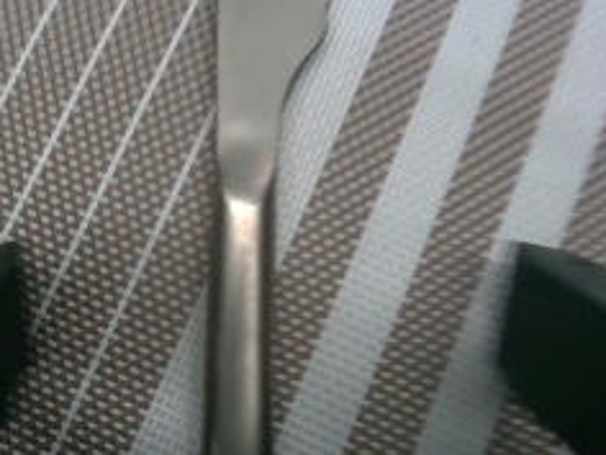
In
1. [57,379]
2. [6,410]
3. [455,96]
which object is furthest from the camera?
[455,96]

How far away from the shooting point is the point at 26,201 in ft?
0.319

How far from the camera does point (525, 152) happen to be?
0.371 feet

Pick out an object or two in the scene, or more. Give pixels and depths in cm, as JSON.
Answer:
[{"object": "metal table knife", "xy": [245, 250], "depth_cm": 9.7}]

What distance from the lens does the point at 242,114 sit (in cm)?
10.4

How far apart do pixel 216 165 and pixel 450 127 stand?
0.045 meters

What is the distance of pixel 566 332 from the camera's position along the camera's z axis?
77 mm

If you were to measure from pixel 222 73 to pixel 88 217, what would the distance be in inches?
1.45

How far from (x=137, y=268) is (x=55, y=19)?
2.04 inches

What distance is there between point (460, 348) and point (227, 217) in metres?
0.048

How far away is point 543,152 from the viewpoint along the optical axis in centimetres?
11.4

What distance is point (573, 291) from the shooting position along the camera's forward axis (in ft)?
0.249

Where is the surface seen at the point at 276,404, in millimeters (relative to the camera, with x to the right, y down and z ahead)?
(-5, 31, 98)

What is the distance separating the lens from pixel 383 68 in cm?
11.2

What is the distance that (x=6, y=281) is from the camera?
2.87 inches

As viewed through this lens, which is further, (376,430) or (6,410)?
(376,430)

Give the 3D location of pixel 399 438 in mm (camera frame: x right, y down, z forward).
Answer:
(16, 37, 100)
